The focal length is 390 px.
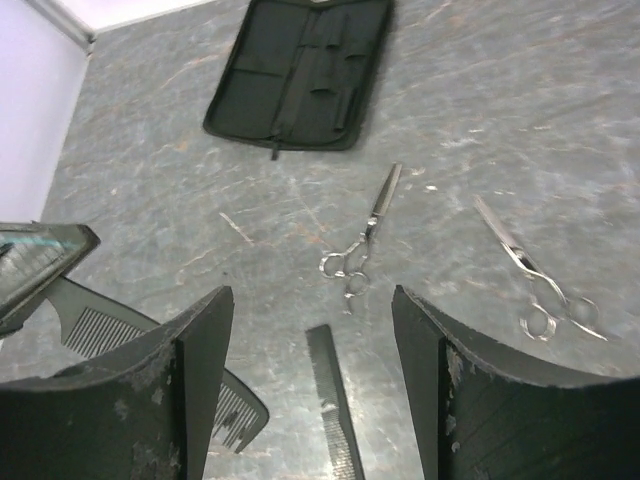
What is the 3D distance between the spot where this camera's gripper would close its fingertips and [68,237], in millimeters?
135

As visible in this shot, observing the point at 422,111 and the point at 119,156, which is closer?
the point at 422,111

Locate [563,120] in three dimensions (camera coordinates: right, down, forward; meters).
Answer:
(0.239, -0.118, 0.378)

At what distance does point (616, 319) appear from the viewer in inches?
12.46

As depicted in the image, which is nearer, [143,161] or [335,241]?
[335,241]

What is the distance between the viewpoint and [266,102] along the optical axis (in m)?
0.50

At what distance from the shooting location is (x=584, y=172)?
0.36 m

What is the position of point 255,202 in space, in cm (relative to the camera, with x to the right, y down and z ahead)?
(-7.6, -4.7, 47.8)

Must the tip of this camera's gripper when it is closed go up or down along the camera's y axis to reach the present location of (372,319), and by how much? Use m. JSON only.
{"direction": "down", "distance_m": 0.057}

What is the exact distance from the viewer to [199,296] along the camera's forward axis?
467 mm

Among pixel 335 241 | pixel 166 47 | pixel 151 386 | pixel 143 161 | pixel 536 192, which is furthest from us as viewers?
pixel 166 47

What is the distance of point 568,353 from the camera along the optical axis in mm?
321

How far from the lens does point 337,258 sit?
0.42 meters

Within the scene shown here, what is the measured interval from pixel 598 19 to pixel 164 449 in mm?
522

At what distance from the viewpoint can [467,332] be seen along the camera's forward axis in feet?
0.32

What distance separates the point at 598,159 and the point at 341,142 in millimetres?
249

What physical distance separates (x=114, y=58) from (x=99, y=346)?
2.132ft

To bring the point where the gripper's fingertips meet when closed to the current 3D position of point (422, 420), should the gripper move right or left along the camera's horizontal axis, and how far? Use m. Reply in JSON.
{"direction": "right", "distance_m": 0.031}

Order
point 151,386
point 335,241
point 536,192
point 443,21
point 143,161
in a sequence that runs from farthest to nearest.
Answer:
1. point 143,161
2. point 443,21
3. point 335,241
4. point 536,192
5. point 151,386

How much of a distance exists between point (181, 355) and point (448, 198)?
35.2 cm

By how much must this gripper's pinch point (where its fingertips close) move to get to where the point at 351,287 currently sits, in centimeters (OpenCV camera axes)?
(3.6, 2.7, 25.4)

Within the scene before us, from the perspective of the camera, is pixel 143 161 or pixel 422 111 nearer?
pixel 422 111

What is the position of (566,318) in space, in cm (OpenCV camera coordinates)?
(21.1, 6.6, 32.9)

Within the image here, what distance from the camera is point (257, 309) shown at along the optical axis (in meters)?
0.43

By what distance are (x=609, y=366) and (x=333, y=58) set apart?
1.410 ft

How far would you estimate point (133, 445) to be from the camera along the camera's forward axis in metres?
0.07

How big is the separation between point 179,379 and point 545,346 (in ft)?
1.09
